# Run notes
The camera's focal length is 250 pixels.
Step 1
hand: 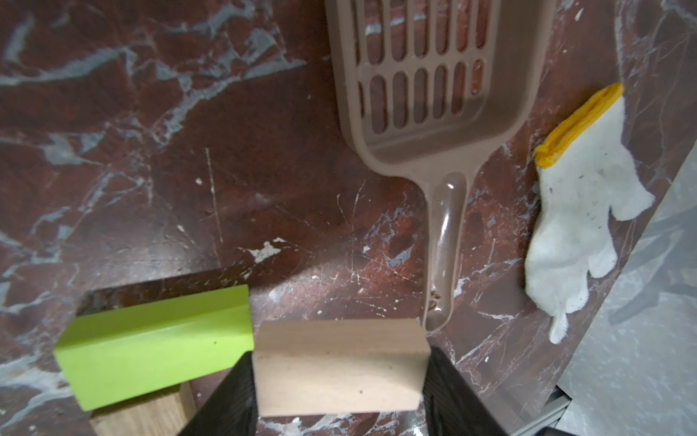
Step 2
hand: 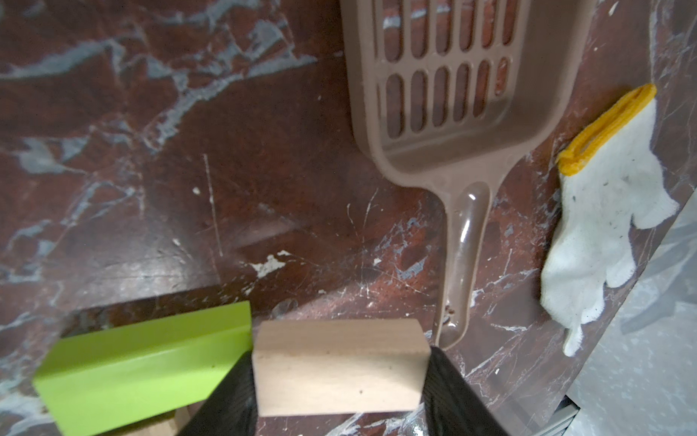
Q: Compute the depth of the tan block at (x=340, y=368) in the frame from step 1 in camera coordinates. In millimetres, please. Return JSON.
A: {"value_mm": 84}
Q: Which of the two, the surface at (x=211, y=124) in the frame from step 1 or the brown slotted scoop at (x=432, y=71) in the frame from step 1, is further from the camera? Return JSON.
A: {"value": "brown slotted scoop at (x=432, y=71) in the frame from step 1"}
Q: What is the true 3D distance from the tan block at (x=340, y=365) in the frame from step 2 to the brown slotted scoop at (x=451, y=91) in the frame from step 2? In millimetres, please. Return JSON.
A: {"value_mm": 106}
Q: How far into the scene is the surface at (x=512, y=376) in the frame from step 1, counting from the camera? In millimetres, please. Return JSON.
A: {"value_mm": 291}
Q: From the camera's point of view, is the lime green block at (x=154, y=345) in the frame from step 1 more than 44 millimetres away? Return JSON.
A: {"value": true}
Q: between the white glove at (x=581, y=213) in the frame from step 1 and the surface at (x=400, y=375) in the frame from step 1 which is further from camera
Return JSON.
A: {"value": "white glove at (x=581, y=213) in the frame from step 1"}
